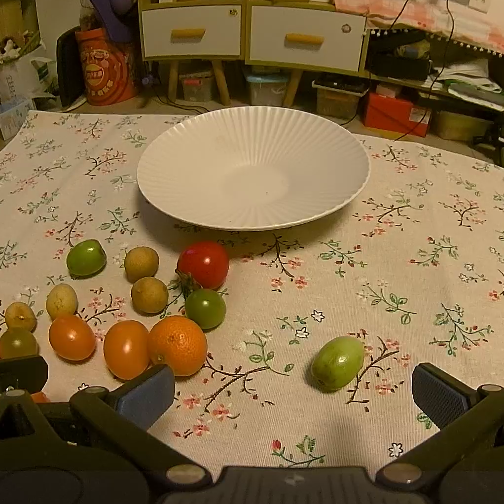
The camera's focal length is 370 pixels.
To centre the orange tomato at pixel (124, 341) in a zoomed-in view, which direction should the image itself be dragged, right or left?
Right
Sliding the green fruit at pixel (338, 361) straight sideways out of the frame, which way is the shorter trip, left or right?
Right
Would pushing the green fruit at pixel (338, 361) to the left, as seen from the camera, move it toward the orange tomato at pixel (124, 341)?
Yes
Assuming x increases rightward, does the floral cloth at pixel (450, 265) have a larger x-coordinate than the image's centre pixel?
Yes
